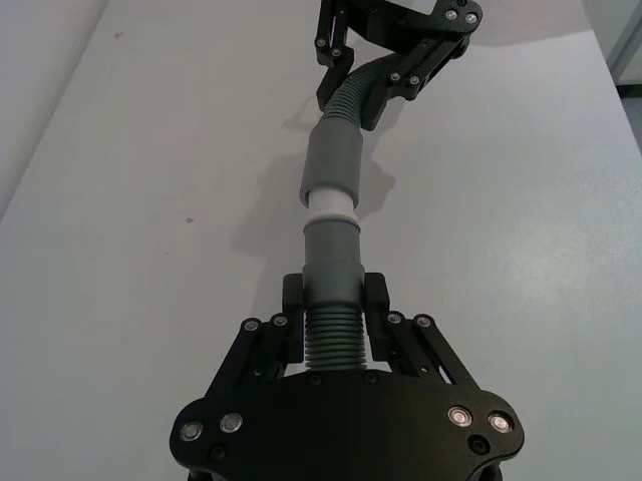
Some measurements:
Going straight from the socket near (331,165) to the surface at (108,97) covers 28.0 centimeters.
Measured point to point, the surface at (390,348) and the surface at (522,236) are 16.9 centimeters apart.
The depth of the socket near (331,165) is 17.5 centimeters.
